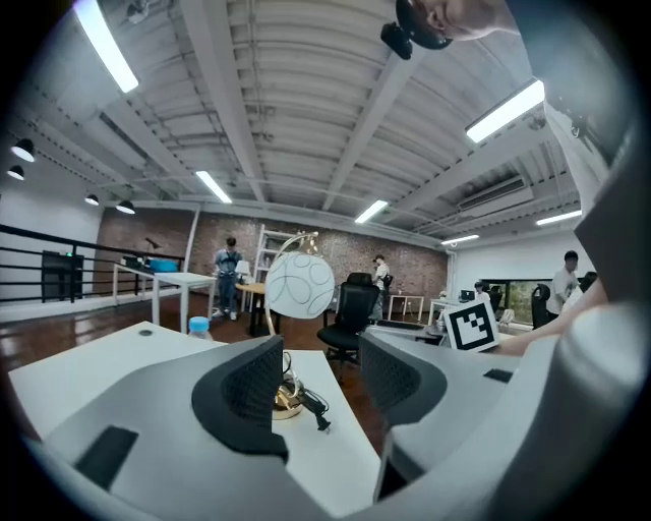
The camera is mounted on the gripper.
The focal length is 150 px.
(1) What depth would a depth sensor at the camera report for the point at 327,121?
Solution: In this image, the depth of the point at 327,121 is roughly 1.66 m.
(2) Quick check: how far is the point at 289,346 from the point at 433,206?
Solution: Measured in 3D, the distance from the point at 289,346 to the point at 433,206 is 4.45 m.
(3) Is the distance from the camera to the point at 433,206 smaller than the distance from the camera to the point at 367,227?
Solution: Yep
(4) how far is the point at 445,152 from the point at 367,227 in real life
Solution: The estimated distance from the point at 445,152 to the point at 367,227 is 3.12 m.
(5) What depth does the camera see the point at 445,152 at?
Solution: The distance from the camera to the point at 445,152 is 1.71 m.
